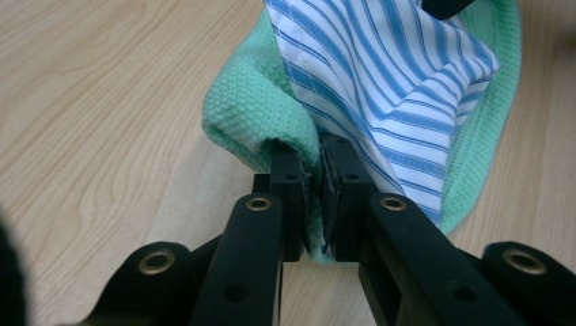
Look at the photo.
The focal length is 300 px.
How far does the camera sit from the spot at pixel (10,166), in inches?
Approximately 5.9 in.
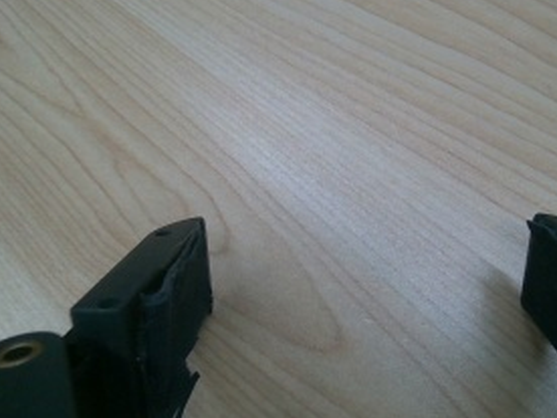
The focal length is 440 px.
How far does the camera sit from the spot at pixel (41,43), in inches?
Approximately 6.2 in.
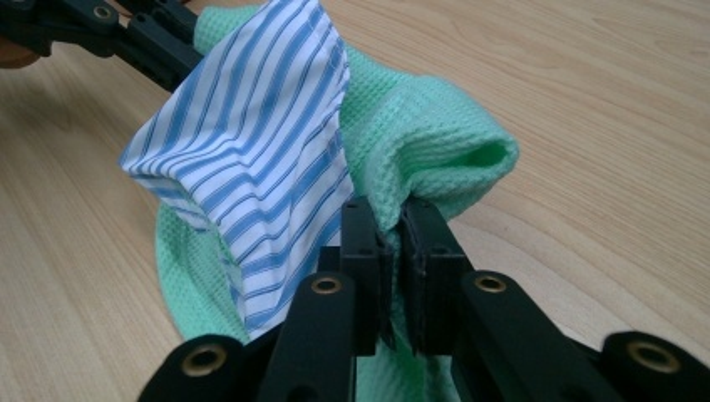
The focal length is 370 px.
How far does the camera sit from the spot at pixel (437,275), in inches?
Approximately 2.9 in.
